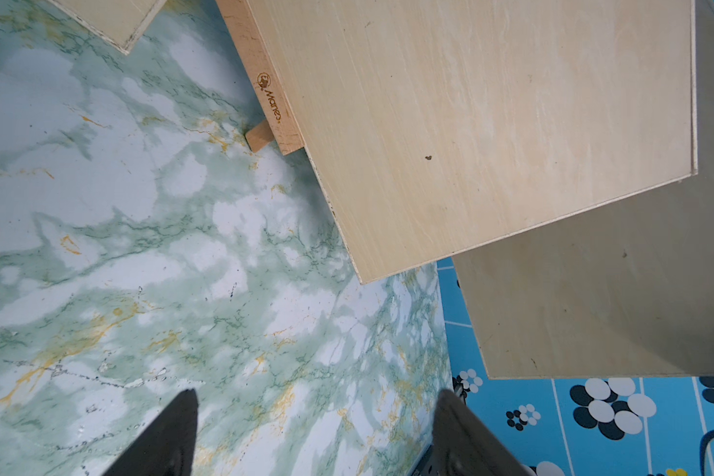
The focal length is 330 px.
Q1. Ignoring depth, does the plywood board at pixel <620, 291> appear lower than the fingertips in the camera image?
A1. no

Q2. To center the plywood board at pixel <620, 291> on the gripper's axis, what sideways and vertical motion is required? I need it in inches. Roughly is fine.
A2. right by 12 inches; down by 5 inches

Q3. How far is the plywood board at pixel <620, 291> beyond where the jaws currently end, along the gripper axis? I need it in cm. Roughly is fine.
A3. 20 centimetres

